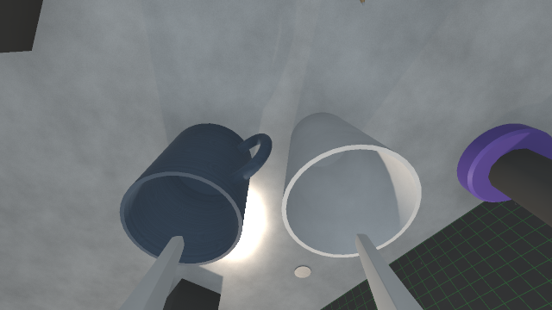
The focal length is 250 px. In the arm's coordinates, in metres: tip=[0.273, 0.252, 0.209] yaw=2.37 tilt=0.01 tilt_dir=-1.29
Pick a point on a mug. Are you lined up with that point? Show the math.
Mug: pixel (192, 198)
Going straight down, the gripper lands at: (270, 135)
Gap right in the image: about -0.086 m
Gap up in the image: about -0.067 m
Image right, in the arm's axes = (cos(yaw), sin(yaw)) = (cos(2.37), sin(2.37)) = (-0.717, 0.697)
Image up, in the arm's axes = (-sin(yaw), cos(yaw)) = (-0.697, -0.717)
Move = gap right * image right + gap up * image up = -0.086 * (-0.717, 0.697) + (-0.067) * (-0.697, -0.717) = (0.108, -0.012) m
New position = tip + move = (0.273, 0.252) + (0.108, -0.012) = (0.381, 0.240) m
Length of the move = sqrt(0.108^2 + (-0.012)^2) = 0.109 m
Lined up (within 0.02 m)? 0.109 >= 0.02, so no
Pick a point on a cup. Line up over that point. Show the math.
Cup: pixel (345, 188)
Going straight down, the gripper lands at: (270, 135)
Gap right in the image: about 0.072 m
Gap up in the image: about -0.036 m
Image right, in the arm's axes = (cos(yaw), sin(yaw)) = (cos(2.37), sin(2.37)) = (-0.717, 0.697)
Image up, in the arm's axes = (-sin(yaw), cos(yaw)) = (-0.697, -0.717)
Move = gap right * image right + gap up * image up = 0.072 * (-0.717, 0.697) + (-0.036) * (-0.697, -0.717) = (-0.027, 0.076) m
New position = tip + move = (0.273, 0.252) + (-0.027, 0.076) = (0.246, 0.328) m
Length of the move = sqrt((-0.027)^2 + 0.076^2) = 0.081 m
Already lined up (within 0.02 m)? 0.081 >= 0.02, so no
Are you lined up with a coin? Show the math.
Coin: pixel (302, 271)
Going straight down, the gripper lands at: (270, 135)
Gap right in the image: about 0.045 m
Gap up in the image: about -0.206 m
Image right, in the arm's axes = (cos(yaw), sin(yaw)) = (cos(2.37), sin(2.37)) = (-0.717, 0.697)
Image up, in the arm's axes = (-sin(yaw), cos(yaw)) = (-0.697, -0.717)
Move = gap right * image right + gap up * image up = 0.045 * (-0.717, 0.697) + (-0.206) * (-0.697, -0.717) = (0.111, 0.179) m
New position = tip + move = (0.273, 0.252) + (0.111, 0.179) = (0.384, 0.431) m
Length of the move = sqrt(0.111^2 + 0.179^2) = 0.211 m
Lined up (within 0.02 m)? 0.211 >= 0.02, so no
